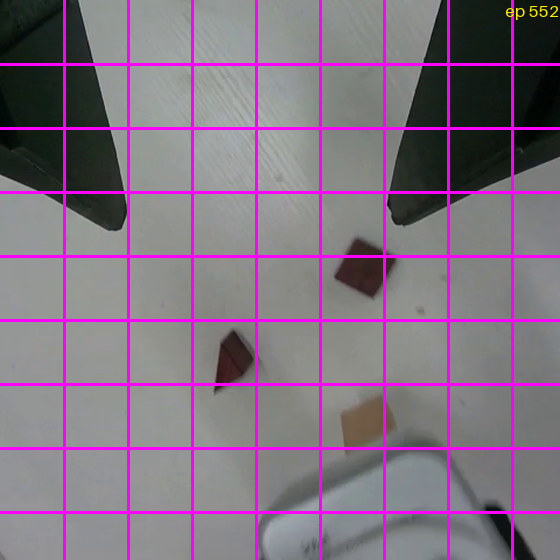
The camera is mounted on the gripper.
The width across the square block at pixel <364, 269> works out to 1.1 in.
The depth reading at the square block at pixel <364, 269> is 11.7 in.
